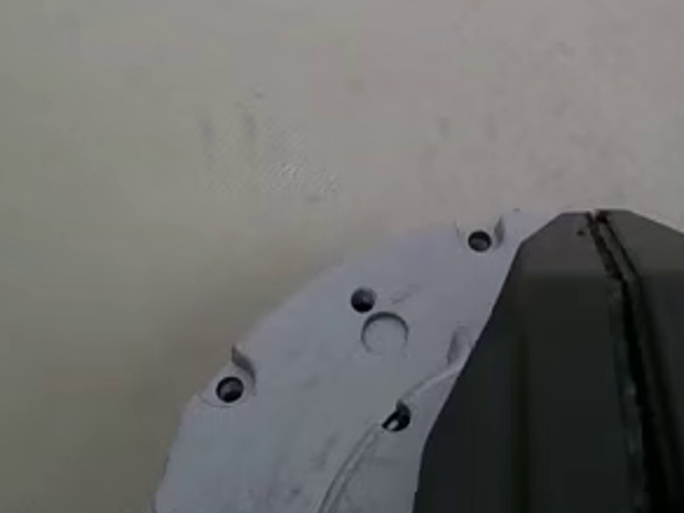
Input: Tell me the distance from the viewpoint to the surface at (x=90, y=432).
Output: 12.5 cm
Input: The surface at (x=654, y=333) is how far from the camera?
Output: 6.7 cm
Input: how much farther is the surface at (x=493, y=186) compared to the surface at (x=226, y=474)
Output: 6.7 cm
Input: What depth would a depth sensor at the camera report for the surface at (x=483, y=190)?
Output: 16.6 cm
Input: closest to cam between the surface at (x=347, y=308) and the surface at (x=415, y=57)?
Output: The surface at (x=347, y=308)
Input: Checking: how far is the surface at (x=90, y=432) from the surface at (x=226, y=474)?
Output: 3.1 cm
